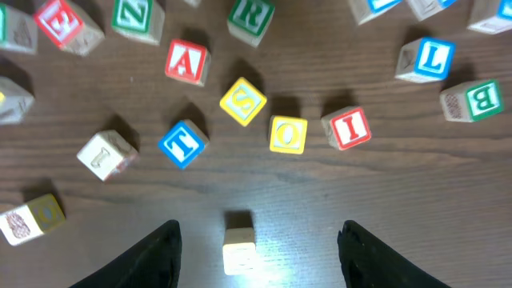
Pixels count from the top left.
(1) Which side of the yellow-topped cube at pixel (x=244, y=101), right or left from the camera's view, can a gripper come in from sideways with no risk of bumping the white blue-L cube at pixel (x=366, y=14)?
Solution: Left
(2) Suppose something hits the white blue-L cube at pixel (x=366, y=14) on the side opposite the blue-lettered cube at pixel (x=184, y=143). Does the white blue-L cube at pixel (x=366, y=14) move left or right in the image?
Solution: Left
(3) Counting pixel rows from the top of the image, which of the blue-lettered cube at pixel (x=184, y=143) or the white blue-L cube at pixel (x=366, y=14) has the lower row index?
Solution: The white blue-L cube
